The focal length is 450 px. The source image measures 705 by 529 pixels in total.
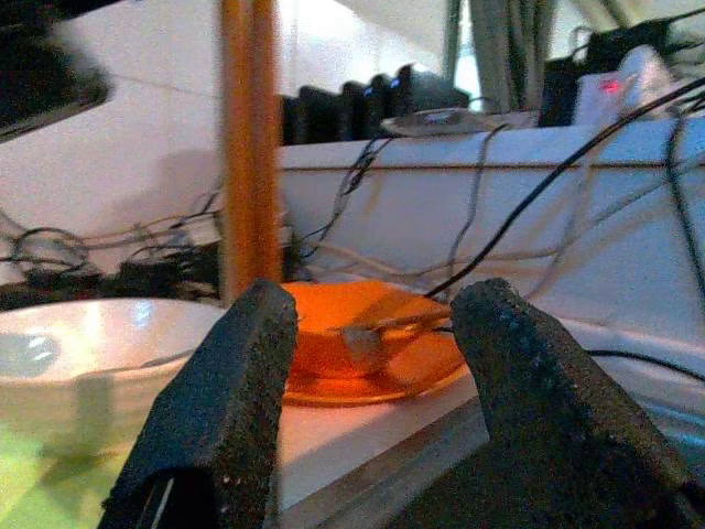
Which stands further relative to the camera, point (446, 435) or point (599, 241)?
point (599, 241)

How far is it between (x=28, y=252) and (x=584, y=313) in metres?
0.738

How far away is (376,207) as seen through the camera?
2.023 ft

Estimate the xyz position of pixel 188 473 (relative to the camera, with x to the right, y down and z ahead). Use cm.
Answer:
(-2.0, 2.7, 5.6)

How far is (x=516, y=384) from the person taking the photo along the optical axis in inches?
3.03

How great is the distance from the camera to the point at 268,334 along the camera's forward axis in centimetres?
8.1

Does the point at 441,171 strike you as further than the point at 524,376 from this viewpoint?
Yes

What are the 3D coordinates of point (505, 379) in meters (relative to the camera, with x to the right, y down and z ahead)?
(0.028, 0.022, 0.081)

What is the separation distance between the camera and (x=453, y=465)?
27.0 cm

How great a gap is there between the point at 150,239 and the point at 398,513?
674 millimetres

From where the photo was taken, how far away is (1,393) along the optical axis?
0.610 ft

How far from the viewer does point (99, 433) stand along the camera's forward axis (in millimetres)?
216

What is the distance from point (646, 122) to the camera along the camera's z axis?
1.246ft

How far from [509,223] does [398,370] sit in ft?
0.562

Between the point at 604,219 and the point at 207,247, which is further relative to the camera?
the point at 207,247

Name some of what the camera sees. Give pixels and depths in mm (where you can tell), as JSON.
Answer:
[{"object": "orange bowl", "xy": [340, 343], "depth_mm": 316}, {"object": "stick", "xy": [248, 142]}]

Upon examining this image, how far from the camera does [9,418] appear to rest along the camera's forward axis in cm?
19.7

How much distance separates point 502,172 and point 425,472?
1.097ft
